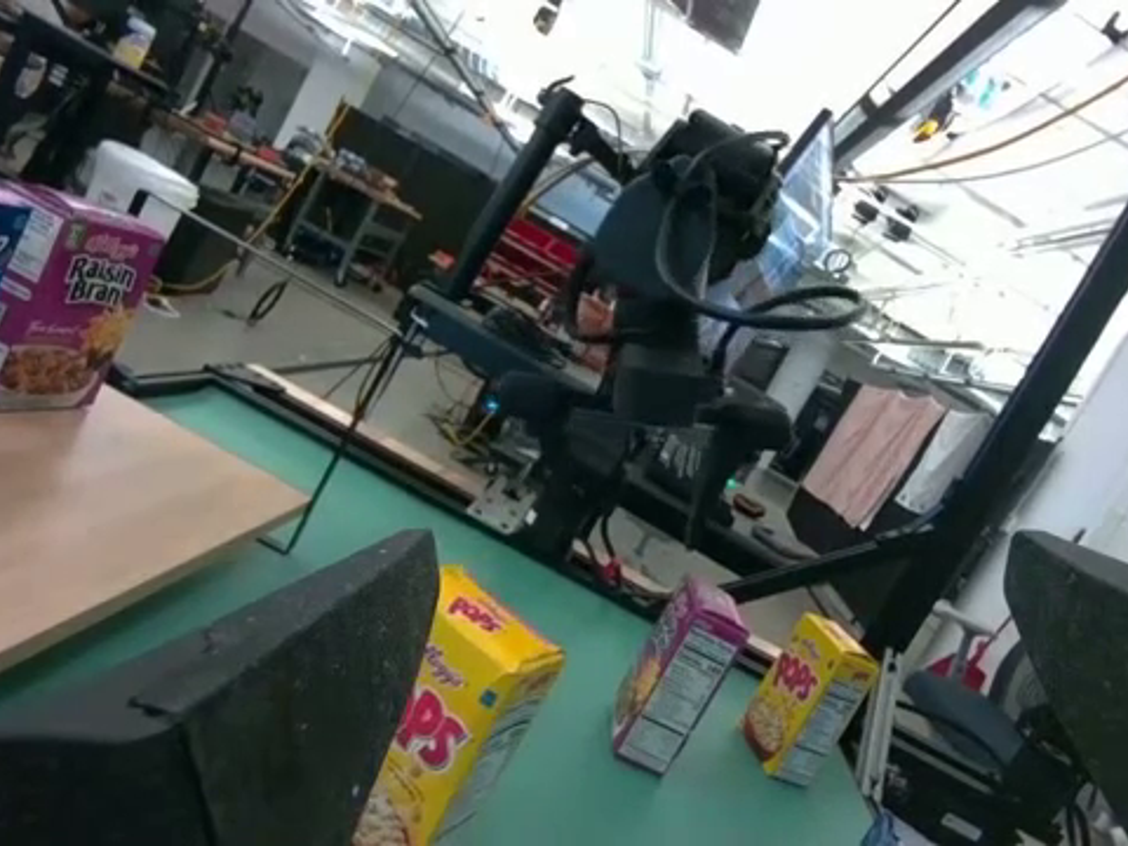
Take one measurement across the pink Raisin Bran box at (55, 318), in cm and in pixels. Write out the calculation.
Physical size ≈ 12.5 cm
Opposite edges: (25, 408), (93, 205)
Size in the image = √((93 − 25)² + (408 − 205)²) = 214 px
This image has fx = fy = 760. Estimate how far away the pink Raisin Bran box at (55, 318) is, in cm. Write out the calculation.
Distance from the camera = focal length × physical size ÷ size in the image = 760 × 12.5 ÷ 214 = 44.4 cm
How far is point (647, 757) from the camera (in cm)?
51.0
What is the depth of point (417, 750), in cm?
31.6
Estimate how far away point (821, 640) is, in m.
0.594
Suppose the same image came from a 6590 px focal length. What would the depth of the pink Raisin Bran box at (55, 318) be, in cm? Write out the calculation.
Distance from the camera = focal length × physical size ÷ size in the image = 6590 × 12.5 ÷ 214 = 384.9 cm
